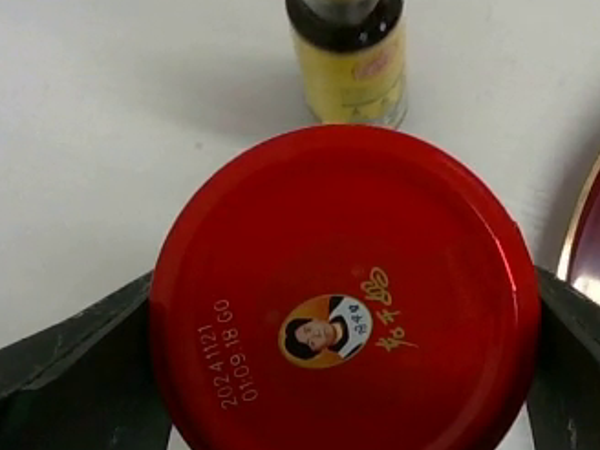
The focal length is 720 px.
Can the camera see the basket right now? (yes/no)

no

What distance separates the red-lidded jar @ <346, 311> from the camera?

11.9 cm

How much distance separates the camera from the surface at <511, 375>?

11.6 cm

